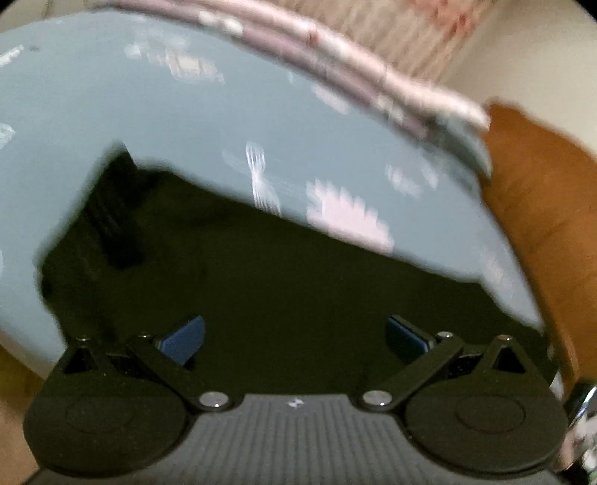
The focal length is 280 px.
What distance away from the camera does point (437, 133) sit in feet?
3.486

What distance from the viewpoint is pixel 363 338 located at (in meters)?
0.248

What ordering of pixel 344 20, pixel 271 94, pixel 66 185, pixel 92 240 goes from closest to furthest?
pixel 92 240 < pixel 66 185 < pixel 271 94 < pixel 344 20

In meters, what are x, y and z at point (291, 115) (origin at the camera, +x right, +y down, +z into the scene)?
(-0.007, -0.274, 0.518)

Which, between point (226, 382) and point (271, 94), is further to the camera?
point (271, 94)

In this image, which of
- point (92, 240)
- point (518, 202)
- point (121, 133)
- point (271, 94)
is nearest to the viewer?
point (92, 240)

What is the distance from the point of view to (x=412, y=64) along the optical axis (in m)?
1.938

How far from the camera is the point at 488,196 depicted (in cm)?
112.1

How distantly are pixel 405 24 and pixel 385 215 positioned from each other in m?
2.403

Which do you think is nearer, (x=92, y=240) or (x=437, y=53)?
(x=92, y=240)

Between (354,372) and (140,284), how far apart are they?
185 mm

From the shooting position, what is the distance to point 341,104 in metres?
0.816

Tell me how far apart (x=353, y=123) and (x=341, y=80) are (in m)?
0.359

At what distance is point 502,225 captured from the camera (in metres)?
0.985

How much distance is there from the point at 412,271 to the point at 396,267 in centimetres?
3.4

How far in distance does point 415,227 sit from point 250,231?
35.1 centimetres

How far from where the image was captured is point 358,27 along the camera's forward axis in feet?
5.757

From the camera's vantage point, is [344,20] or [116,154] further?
[344,20]

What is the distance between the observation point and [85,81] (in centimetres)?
27.8

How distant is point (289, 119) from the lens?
1.626 feet

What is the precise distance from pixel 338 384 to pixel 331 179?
12.24 inches

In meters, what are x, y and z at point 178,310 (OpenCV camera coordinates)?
(-0.082, 0.041, 0.179)

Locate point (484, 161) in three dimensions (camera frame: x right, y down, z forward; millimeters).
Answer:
(903, -428, 1055)
